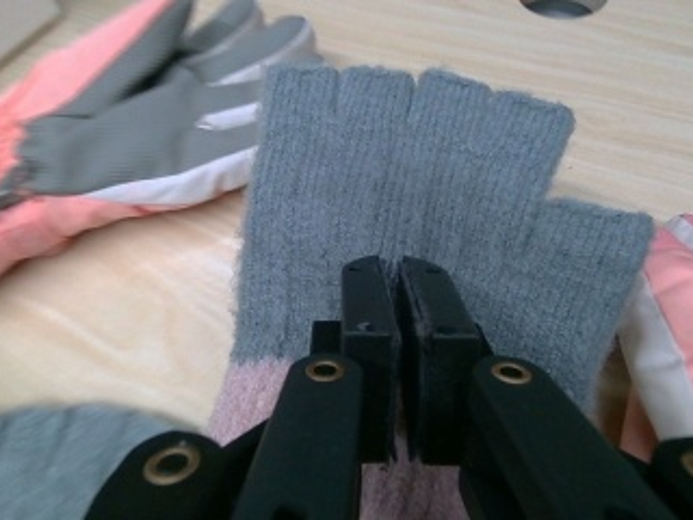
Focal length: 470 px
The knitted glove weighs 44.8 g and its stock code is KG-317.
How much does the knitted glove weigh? The knitted glove weighs 44.8 g.
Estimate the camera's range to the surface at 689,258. 141 mm.
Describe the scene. A knitted fingerless glove in grey and dusty pink lies flat in the middle, with a black gripper over its lower part. A padded salmon-pink, grey and white glove is at the upper left, and a similar pink and white item is partly visible at the right edge. Part of another grey knitted item shows at the bottom left.
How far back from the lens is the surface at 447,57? 254 mm.
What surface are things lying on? They are lying on a pale surface with a wood-grain look.
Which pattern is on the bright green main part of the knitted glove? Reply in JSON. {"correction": "The main part of the knitted glove is grey, not bright green", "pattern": "plain ribbed knit"}
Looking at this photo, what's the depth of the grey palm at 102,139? 197 mm.
